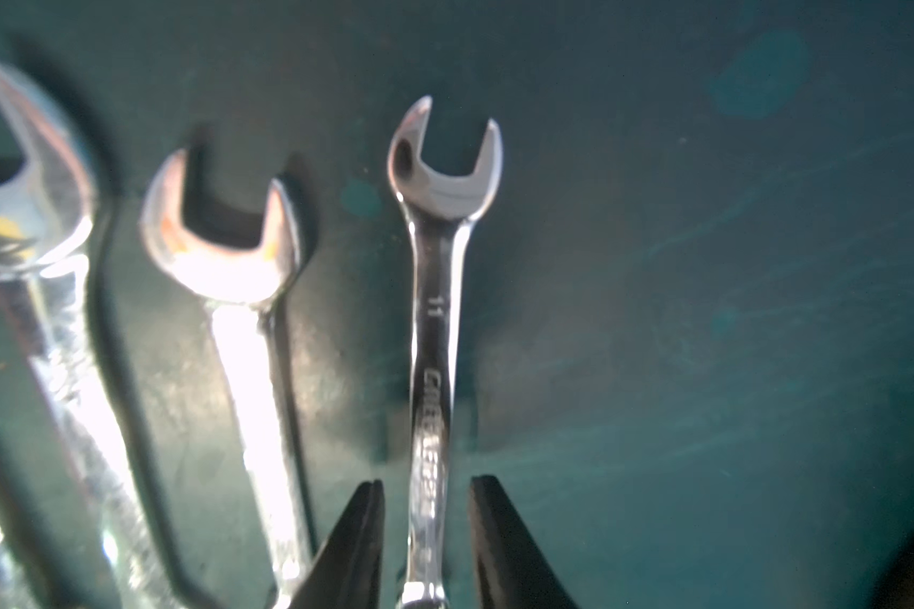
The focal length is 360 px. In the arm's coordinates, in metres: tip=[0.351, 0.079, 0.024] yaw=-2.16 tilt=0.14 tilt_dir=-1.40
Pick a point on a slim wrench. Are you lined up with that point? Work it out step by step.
Slim wrench: pixel (442, 202)
Where the gripper would land: (431, 500)
Offset right in the picture ≈ 0.001 m
Offset up in the picture ≈ 0.074 m
Picture right, in the arm's axes = (cos(yaw), sin(yaw)) = (cos(-2.16), sin(-2.16)) = (-0.556, -0.831)
Picture up, in the arm's axes = (-sin(yaw), cos(yaw)) = (0.831, -0.556)
Move = offset right · picture right + offset up · picture up = 0.001 · (-0.556, -0.831) + 0.074 · (0.831, -0.556) = (0.061, -0.042) m
Target = tip + move = (0.351, 0.079) + (0.061, -0.042) = (0.412, 0.037) m
Length of the move = √(0.061² + (-0.042)²) = 0.074 m
Lined up (within 0.02 m)? 0.074 ≥ 0.02, so no
